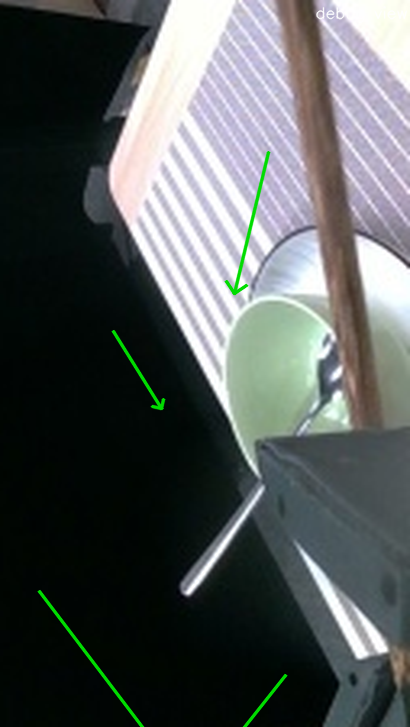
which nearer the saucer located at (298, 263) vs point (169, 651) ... the saucer located at (298, 263)
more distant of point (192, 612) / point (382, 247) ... point (192, 612)
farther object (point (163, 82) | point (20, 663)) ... point (20, 663)
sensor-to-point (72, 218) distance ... 182 centimeters
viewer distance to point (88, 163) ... 174 centimeters
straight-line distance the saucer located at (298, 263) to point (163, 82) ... 22 centimeters
